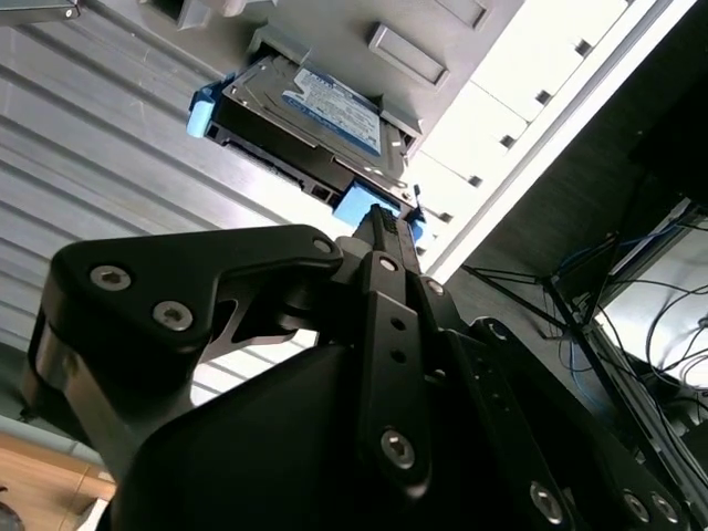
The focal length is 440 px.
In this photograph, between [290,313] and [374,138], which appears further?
[374,138]

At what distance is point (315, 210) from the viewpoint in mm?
377

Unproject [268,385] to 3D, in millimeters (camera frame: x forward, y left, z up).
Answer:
(73, 14, -21)

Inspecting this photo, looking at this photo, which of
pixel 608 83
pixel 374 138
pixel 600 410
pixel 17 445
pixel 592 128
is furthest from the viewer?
pixel 600 410

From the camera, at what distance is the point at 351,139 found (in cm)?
22.0

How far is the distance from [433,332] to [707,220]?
1.257 m

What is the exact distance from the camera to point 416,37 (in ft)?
0.962

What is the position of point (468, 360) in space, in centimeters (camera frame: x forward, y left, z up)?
(9.0, -2.4, -2.0)

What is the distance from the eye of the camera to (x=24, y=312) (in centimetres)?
44.0

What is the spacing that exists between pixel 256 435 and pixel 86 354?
0.106ft

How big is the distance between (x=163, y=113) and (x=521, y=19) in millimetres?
268

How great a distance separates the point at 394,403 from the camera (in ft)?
0.238

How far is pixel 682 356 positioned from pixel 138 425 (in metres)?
1.668

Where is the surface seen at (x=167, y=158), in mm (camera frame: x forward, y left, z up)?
(354, 151, 85)

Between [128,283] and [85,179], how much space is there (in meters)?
0.353

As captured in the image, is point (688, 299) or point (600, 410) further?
point (600, 410)

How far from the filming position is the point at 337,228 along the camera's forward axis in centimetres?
38.5

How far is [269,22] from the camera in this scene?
0.966 feet

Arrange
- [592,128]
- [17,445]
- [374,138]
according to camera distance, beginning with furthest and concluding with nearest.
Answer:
1. [592,128]
2. [17,445]
3. [374,138]

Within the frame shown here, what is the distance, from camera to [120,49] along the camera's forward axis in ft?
1.022

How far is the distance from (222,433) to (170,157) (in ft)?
1.107

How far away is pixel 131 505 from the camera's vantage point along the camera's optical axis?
0.051 m

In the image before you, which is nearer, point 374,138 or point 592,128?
point 374,138
